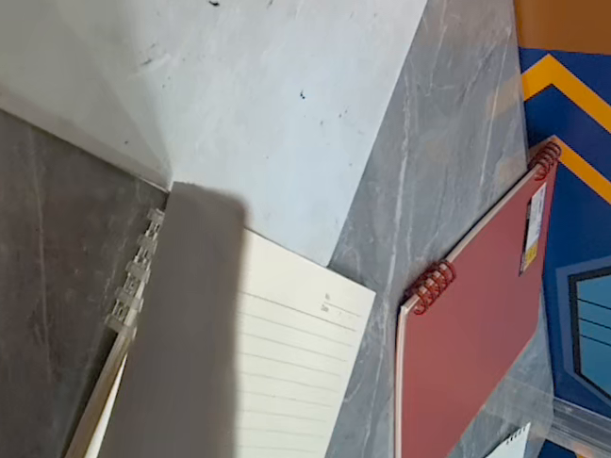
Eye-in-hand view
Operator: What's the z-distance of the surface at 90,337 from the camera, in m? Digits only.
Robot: 0.215
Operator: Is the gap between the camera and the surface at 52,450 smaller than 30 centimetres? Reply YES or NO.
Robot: YES
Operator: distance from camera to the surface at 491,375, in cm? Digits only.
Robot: 60.4
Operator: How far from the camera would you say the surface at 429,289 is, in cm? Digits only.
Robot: 43.4
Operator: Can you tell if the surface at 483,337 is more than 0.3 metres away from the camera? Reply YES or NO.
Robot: YES
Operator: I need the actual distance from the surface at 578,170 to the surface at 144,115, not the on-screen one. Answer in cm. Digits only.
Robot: 48.8
